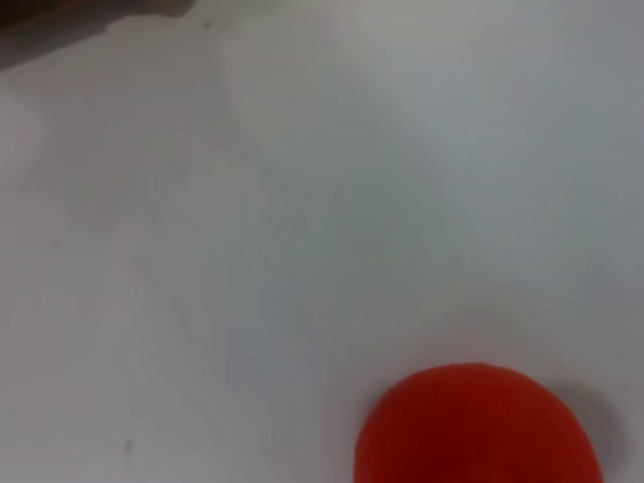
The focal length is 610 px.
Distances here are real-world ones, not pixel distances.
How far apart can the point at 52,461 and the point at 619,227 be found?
0.790 ft

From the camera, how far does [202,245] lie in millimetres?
246

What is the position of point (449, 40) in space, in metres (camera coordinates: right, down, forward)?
(0.051, -0.085, 0.258)

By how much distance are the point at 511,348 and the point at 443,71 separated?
0.384ft

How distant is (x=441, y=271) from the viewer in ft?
0.807

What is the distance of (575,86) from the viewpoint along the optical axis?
256 millimetres

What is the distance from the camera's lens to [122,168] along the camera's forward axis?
0.249 meters

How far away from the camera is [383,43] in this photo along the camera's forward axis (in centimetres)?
25.7

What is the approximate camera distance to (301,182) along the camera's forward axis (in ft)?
0.818

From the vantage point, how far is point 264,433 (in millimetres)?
237

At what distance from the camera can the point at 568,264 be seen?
0.810ft

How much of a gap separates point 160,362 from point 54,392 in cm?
4.2

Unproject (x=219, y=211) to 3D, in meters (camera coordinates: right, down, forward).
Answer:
(-0.044, -0.013, 0.247)

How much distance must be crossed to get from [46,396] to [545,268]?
0.203m

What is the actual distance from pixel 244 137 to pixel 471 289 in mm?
111

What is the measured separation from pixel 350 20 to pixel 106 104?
107mm

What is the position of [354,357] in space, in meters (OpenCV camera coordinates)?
(0.010, 0.046, 0.241)

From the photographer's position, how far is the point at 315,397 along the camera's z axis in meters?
0.239
